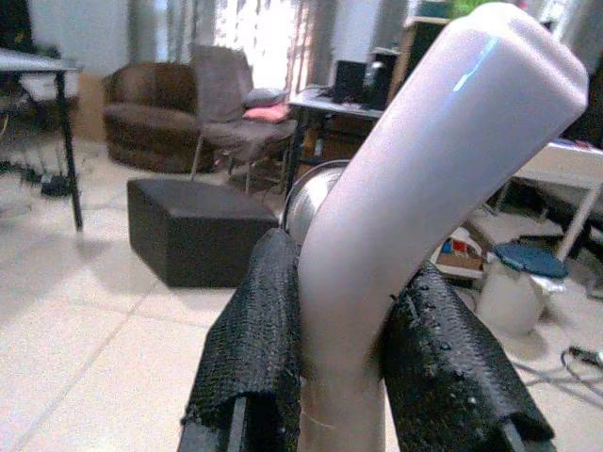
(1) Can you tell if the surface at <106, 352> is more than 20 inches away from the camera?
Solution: yes
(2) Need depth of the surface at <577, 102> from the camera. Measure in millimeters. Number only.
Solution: 62
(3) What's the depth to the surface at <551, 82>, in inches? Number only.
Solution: 2.4
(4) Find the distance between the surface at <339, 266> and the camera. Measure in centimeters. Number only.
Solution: 6.9
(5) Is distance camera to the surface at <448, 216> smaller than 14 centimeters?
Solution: yes
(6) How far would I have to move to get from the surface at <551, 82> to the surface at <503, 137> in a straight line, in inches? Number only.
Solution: 0.4
